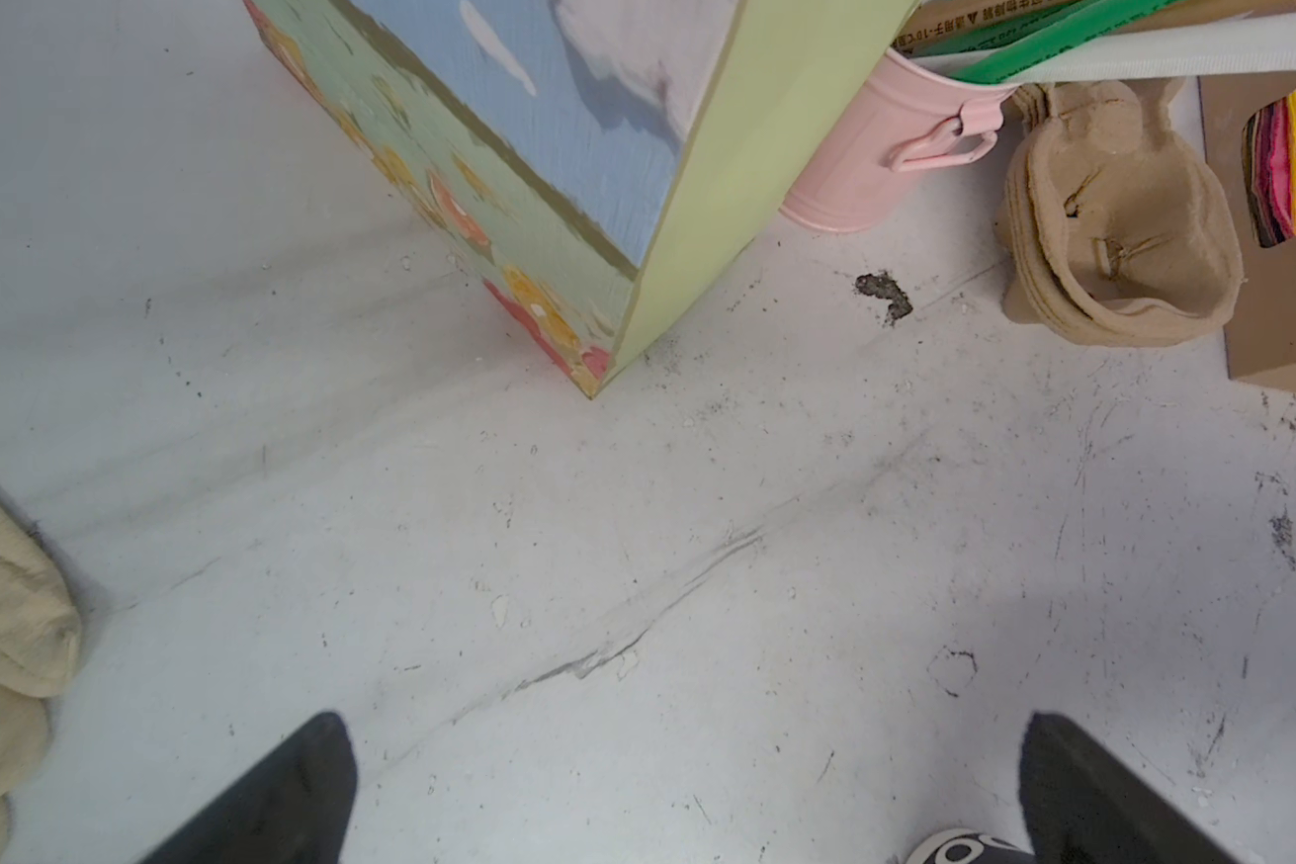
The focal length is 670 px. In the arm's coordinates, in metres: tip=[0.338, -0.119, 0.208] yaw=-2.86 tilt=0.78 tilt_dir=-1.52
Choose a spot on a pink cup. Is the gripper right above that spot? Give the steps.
Pink cup: at (852, 170)
Where the gripper would land: (589, 649)
Error right in the image ~ 0.102 m
Error up in the image ~ 0.182 m
Image right, in the arm's axes = (cos(yaw), sin(yaw)) = (cos(-2.86), sin(-2.86)) = (-0.961, -0.278)
Image up, in the arm's axes = (-sin(yaw), cos(yaw)) = (0.278, -0.961)
Move = error right * image right + error up * image up = 0.102 * (-0.961, -0.278) + 0.182 * (0.278, -0.961) = (-0.047, -0.203) m
New position = tip + move = (0.338, -0.119) + (-0.047, -0.203) = (0.291, -0.322) m
Distance to move = sqrt((-0.047)**2 + (-0.203)**2) = 0.208 m
Lined up (within 0.02 m)? 0.208 >= 0.02, so no
